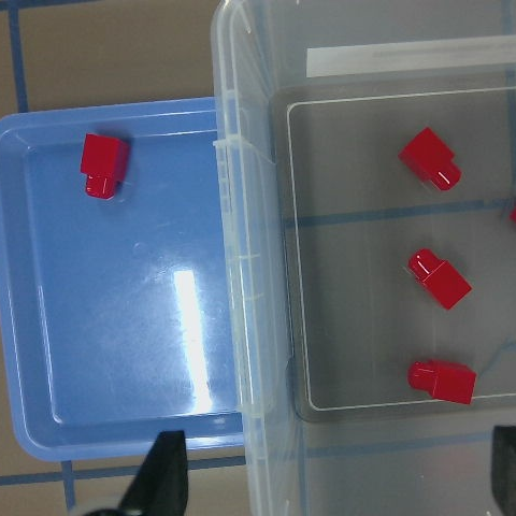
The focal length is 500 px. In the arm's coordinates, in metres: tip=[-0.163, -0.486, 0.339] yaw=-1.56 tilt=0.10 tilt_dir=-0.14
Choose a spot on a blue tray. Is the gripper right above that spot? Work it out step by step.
Blue tray: pixel (114, 309)
Where the gripper would land: (308, 312)
Error right in the image ≈ -0.195 m
Error up in the image ≈ 0.007 m
Image right, in the arm's axes = (cos(yaw), sin(yaw)) = (cos(-1.56), sin(-1.56)) = (0.011, -1.000)
Image up, in the arm's axes = (-sin(yaw), cos(yaw)) = (1.000, 0.011)
Move = error right × image right + error up × image up = -0.195 × (0.011, -1.000) + 0.007 × (1.000, 0.011) = (0.005, 0.195) m
Goal = tip + move = (-0.163, -0.486) + (0.005, 0.195) = (-0.158, -0.291) m
Distance to move = √(0.005² + 0.195²) = 0.195 m
Lined up (within 0.02 m)? 0.195 ≥ 0.02, so no
